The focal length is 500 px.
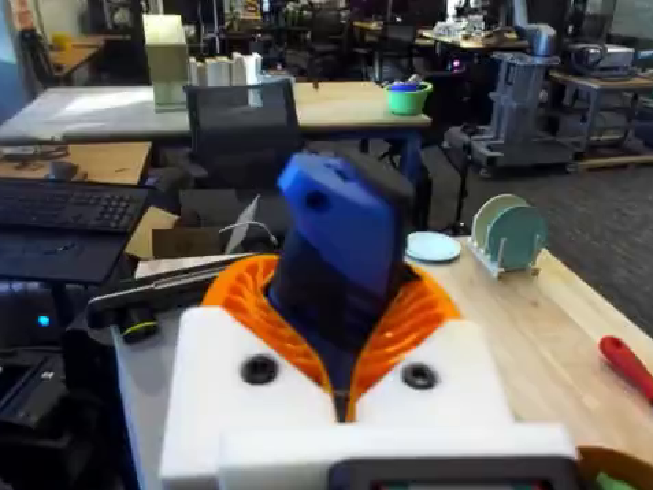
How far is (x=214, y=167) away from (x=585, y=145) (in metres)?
3.360

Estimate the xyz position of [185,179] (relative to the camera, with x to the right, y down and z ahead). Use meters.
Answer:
(-0.570, -0.264, 2.032)

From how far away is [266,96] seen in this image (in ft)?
7.162

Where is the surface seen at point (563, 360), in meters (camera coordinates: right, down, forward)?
(0.328, 0.160, 0.690)

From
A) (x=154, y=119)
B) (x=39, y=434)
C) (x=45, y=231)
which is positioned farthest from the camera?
(x=154, y=119)

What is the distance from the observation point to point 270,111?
7.186 ft

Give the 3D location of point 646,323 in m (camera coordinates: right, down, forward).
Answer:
(1.471, 0.362, 2.276)

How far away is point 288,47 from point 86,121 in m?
3.174

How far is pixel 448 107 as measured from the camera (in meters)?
3.862

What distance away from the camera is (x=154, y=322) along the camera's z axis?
0.946 ft

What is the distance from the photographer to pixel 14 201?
104.8cm

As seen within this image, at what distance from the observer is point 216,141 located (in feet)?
6.940

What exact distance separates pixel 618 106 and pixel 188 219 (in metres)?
4.361

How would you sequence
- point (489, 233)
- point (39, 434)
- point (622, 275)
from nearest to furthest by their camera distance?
point (39, 434) → point (489, 233) → point (622, 275)

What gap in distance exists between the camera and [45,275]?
901mm

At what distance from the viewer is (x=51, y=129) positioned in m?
2.131

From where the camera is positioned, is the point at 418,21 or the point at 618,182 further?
the point at 418,21

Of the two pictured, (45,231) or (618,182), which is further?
(618,182)

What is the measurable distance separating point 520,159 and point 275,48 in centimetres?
255.6

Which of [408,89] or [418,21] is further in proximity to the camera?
[418,21]

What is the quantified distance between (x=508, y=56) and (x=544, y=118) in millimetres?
856

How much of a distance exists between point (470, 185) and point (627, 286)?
1.458 meters

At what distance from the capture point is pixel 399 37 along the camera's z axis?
4540 millimetres
